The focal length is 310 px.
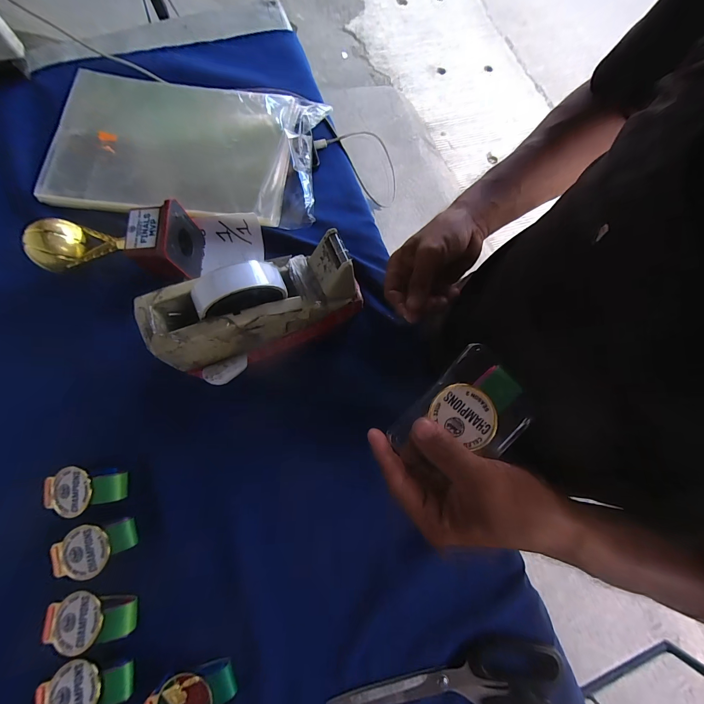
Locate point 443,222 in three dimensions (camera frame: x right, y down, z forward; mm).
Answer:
(92, -130, 311)

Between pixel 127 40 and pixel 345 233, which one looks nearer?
pixel 345 233

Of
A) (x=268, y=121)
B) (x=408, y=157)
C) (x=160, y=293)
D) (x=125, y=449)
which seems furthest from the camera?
(x=408, y=157)

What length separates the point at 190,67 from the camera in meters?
0.444

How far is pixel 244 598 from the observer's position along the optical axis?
32.4 cm

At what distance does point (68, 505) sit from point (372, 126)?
5.716ft

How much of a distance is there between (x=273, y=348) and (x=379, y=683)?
0.350 metres

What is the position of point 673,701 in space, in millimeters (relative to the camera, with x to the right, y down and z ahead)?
(1146, 1246, 1101)

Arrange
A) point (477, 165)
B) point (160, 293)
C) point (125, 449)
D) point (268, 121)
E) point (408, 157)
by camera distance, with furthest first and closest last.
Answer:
1. point (477, 165)
2. point (408, 157)
3. point (268, 121)
4. point (125, 449)
5. point (160, 293)

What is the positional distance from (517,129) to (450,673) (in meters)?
2.282

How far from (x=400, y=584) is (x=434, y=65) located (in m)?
2.418

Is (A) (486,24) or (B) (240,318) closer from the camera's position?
(B) (240,318)

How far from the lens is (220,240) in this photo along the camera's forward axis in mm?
403

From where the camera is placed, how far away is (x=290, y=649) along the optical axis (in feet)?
1.025

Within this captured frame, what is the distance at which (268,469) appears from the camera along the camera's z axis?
1.292 ft

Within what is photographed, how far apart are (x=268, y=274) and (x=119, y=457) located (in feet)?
0.927

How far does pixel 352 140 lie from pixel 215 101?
1.117m

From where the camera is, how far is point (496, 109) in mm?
1794

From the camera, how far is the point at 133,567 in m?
0.308

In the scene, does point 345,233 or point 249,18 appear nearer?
point 345,233

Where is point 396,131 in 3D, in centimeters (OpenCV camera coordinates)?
(21.6, -107.1, 150.5)

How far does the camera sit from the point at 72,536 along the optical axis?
0.305m

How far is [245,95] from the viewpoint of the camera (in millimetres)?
436
